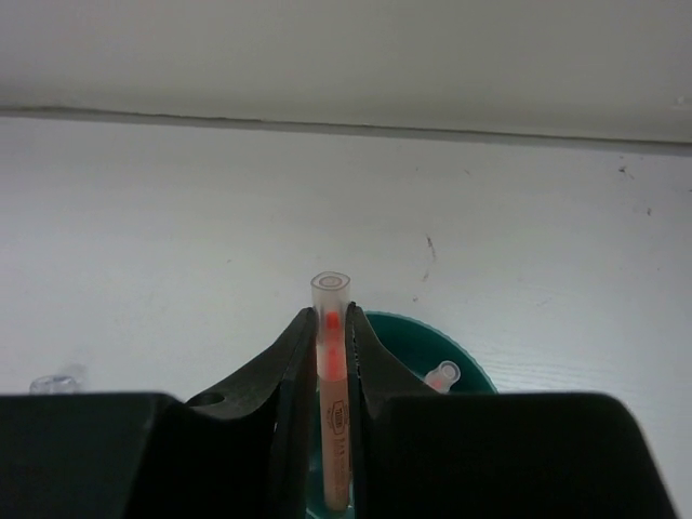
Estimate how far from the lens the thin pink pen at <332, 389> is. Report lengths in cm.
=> 14.6 cm.
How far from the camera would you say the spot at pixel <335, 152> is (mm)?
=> 439 mm.
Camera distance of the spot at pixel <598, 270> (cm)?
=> 32.8 cm.
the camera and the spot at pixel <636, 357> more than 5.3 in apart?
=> Yes.
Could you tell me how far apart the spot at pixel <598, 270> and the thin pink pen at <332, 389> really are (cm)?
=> 27.3 cm.
